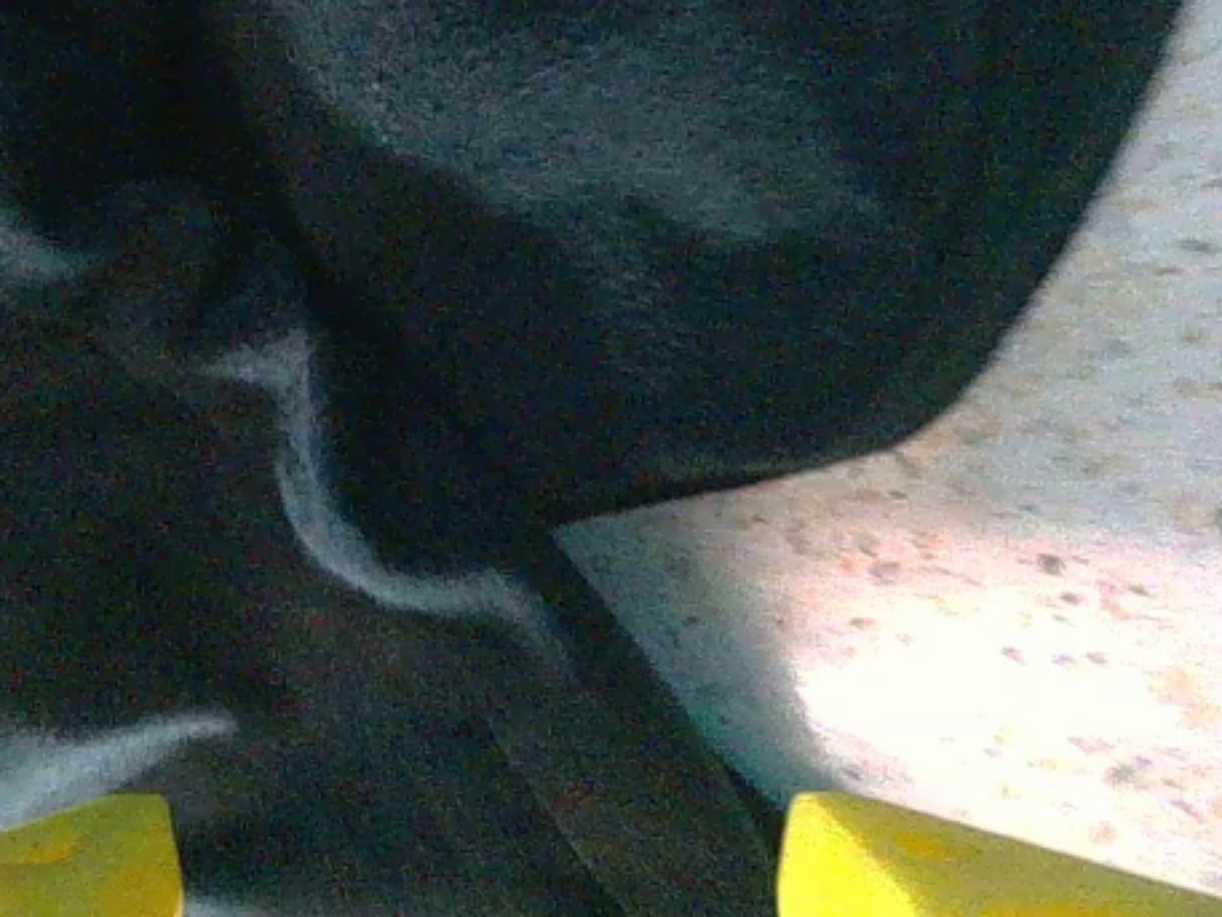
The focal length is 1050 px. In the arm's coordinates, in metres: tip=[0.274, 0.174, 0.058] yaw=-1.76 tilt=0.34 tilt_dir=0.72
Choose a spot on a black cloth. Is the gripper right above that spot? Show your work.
Black cloth: pixel (164, 231)
Spot straight below the gripper: (553, 678)
Offset right in the picture ≈ -0.039 m
Offset up in the picture ≈ 0.054 m
Picture right, in the arm's axes = (cos(yaw), sin(yaw)) = (cos(-1.76), sin(-1.76)) = (-0.188, -0.982)
Picture up, in the arm's axes = (-sin(yaw), cos(yaw)) = (0.982, -0.188)
Move = offset right * picture right + offset up * picture up = -0.039 * (-0.188, -0.982) + 0.054 * (0.982, -0.188) = (0.060, 0.028) m
Target = tip + move = (0.274, 0.174) + (0.060, 0.028) = (0.334, 0.202) m
Distance to move = sqrt(0.060^2 + 0.028^2) = 0.066 m
Lined up (within 0.02 m)? 0.066 >= 0.02, so no
